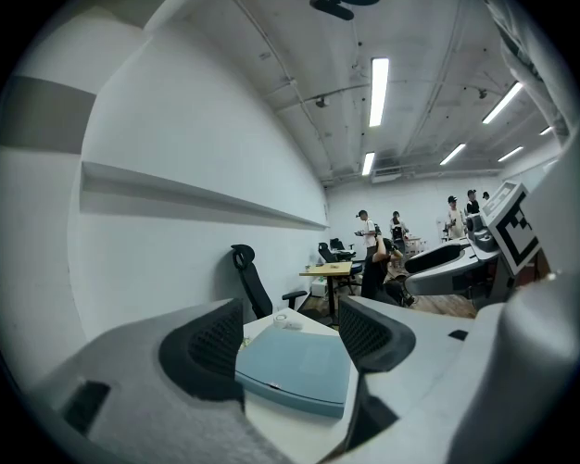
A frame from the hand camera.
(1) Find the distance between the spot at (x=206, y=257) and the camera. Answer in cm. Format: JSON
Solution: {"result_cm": 82.1}
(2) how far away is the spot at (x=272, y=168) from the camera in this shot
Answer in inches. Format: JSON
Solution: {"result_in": 59.9}
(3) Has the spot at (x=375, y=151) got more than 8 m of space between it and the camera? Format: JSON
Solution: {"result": false}
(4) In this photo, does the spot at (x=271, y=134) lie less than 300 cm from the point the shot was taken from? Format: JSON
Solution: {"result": true}
